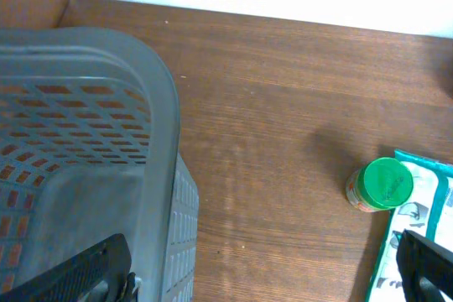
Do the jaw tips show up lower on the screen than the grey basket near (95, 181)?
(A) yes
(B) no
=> A
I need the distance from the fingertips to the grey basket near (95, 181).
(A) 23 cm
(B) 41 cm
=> B
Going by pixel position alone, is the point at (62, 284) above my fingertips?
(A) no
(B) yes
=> A
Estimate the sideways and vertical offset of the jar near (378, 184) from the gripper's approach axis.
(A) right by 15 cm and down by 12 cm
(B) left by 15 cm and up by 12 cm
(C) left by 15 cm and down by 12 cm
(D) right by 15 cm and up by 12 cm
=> A
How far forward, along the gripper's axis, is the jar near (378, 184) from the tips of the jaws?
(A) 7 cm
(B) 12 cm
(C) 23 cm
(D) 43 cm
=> C
